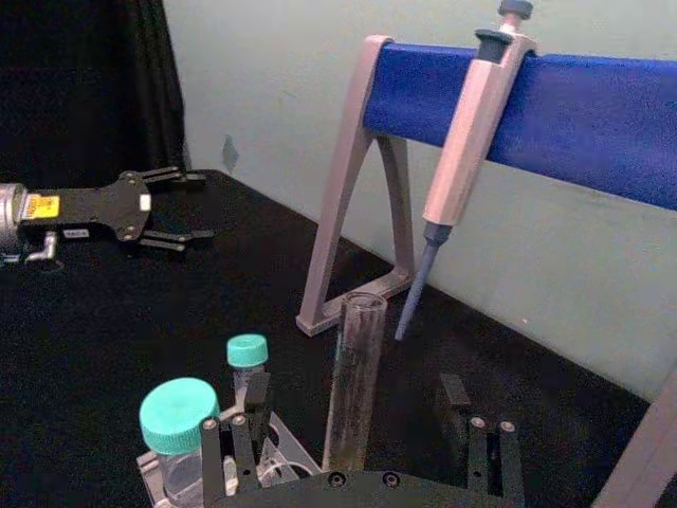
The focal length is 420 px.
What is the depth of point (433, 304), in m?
0.474
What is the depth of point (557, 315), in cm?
40.0
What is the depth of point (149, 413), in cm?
18.4
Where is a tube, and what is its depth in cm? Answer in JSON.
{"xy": [354, 376], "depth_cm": 16.3}
